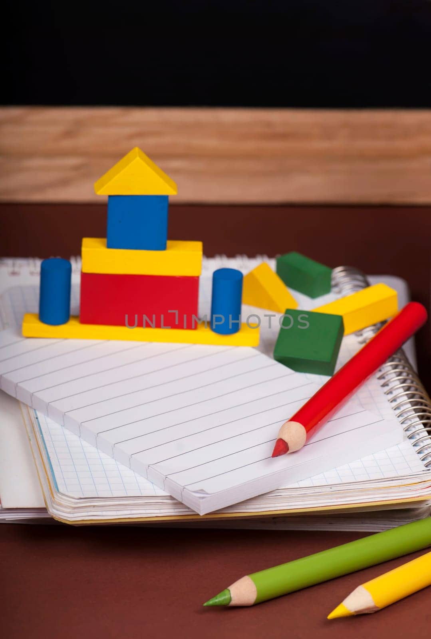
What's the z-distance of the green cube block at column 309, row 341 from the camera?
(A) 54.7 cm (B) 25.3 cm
(A) 54.7 cm
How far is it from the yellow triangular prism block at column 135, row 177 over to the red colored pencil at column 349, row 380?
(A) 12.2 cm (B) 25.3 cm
(A) 12.2 cm
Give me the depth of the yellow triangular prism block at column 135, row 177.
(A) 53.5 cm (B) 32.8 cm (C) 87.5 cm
(A) 53.5 cm
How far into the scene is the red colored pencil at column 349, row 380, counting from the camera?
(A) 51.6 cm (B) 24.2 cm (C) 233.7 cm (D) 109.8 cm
(A) 51.6 cm
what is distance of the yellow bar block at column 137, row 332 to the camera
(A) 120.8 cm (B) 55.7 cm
(B) 55.7 cm
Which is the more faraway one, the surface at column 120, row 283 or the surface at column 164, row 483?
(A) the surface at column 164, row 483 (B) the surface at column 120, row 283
(B) the surface at column 120, row 283
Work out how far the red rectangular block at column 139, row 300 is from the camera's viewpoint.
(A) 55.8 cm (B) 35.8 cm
(A) 55.8 cm
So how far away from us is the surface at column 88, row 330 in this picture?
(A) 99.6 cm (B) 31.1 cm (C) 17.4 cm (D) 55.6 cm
(D) 55.6 cm
